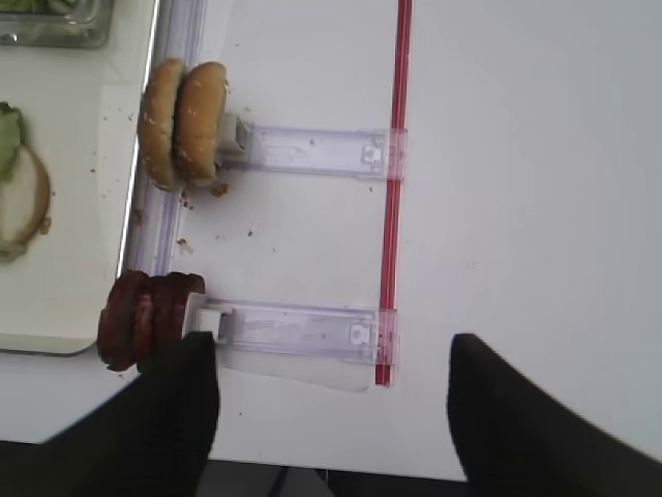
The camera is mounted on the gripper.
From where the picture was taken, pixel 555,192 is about thirty-seven centimetres away.
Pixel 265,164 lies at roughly thirty-eight centimetres from the camera.
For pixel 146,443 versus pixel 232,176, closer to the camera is pixel 146,443.
